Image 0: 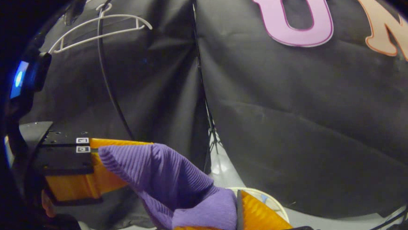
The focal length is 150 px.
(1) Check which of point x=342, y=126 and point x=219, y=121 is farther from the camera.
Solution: point x=219, y=121
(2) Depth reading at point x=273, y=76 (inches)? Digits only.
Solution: 19.7
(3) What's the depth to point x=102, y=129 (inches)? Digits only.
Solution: 20.5
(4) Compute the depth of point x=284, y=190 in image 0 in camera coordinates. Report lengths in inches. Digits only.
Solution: 24.9
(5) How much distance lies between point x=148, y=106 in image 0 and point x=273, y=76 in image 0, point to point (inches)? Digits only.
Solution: 21.5
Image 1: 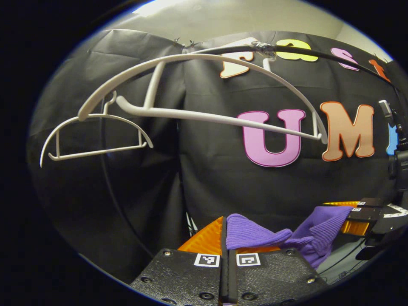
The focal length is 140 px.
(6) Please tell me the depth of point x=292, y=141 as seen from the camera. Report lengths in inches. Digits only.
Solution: 18.7
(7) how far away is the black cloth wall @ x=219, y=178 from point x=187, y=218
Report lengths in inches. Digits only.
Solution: 16.8
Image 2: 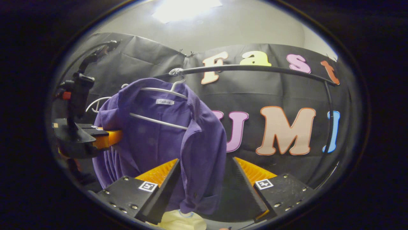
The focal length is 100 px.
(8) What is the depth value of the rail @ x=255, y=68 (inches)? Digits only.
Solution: 8.2
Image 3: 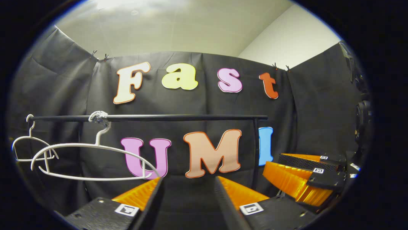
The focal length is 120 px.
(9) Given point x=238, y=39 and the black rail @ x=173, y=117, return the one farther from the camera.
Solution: point x=238, y=39
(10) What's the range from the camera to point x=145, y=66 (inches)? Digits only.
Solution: 25.1
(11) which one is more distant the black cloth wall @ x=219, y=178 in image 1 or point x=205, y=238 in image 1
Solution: black cloth wall @ x=219, y=178 in image 1
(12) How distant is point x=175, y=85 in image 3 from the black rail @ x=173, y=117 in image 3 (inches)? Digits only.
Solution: 14.9
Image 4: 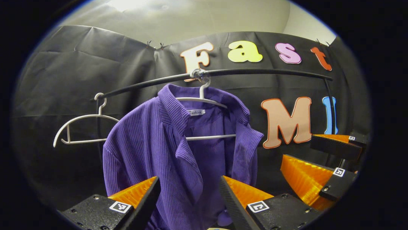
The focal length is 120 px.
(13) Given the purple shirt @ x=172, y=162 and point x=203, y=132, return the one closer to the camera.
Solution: purple shirt @ x=172, y=162
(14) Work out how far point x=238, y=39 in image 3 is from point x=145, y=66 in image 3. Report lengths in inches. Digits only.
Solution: 65.4
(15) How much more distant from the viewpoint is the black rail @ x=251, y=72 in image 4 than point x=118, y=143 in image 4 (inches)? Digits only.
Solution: 4.4
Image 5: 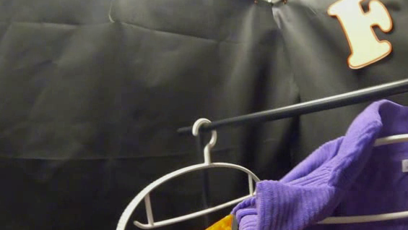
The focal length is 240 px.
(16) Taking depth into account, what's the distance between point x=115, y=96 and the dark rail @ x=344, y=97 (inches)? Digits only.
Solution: 18.0
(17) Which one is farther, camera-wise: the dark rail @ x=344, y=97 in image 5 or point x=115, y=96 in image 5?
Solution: point x=115, y=96 in image 5
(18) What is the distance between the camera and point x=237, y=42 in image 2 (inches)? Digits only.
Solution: 30.9
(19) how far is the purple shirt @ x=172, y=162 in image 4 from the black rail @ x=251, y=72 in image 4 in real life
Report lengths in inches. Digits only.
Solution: 11.6
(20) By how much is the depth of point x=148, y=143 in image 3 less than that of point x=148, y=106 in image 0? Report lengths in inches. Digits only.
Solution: 4.2
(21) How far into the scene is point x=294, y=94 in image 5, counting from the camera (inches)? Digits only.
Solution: 32.1
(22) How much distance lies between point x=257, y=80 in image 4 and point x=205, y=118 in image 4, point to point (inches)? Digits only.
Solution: 19.2
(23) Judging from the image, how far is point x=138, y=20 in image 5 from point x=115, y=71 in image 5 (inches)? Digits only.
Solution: 7.9
